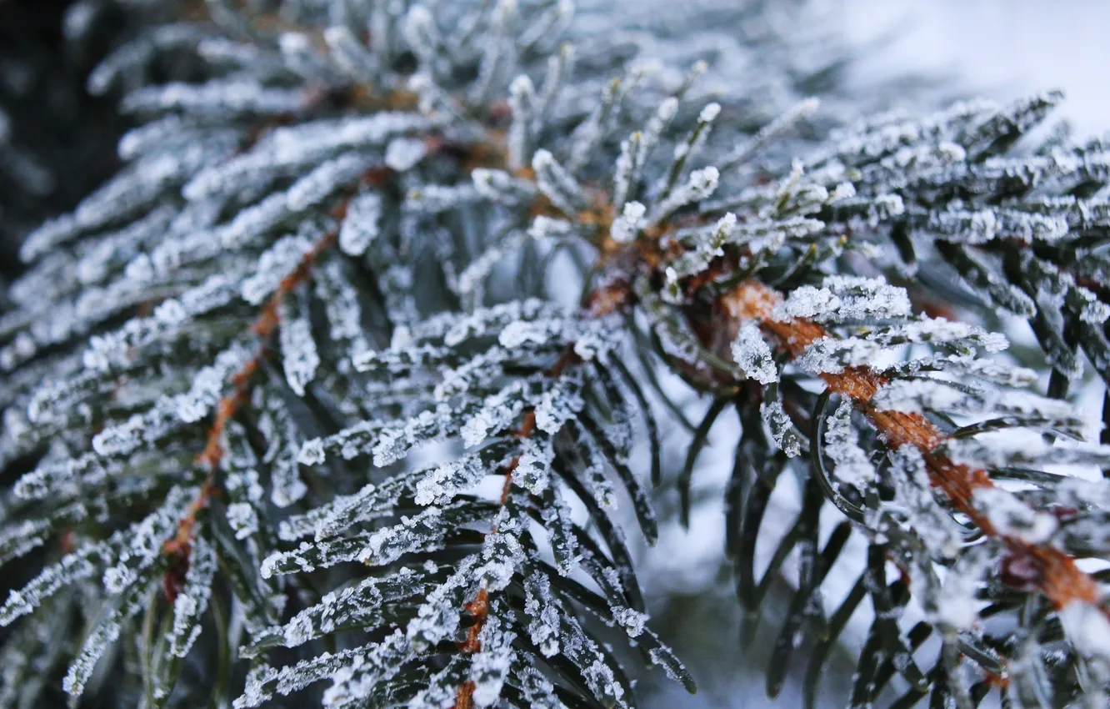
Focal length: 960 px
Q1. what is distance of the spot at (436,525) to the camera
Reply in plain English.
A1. Estimated at 8.3cm.

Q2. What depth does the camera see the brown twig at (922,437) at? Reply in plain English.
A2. Roughly 7.7cm from the viewpoint.

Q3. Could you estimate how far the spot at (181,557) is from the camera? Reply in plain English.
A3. Its depth is about 9.3cm.

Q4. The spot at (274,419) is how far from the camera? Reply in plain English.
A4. Maybe 9.9cm.

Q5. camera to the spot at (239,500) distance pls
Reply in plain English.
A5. Depth: 9.4cm.

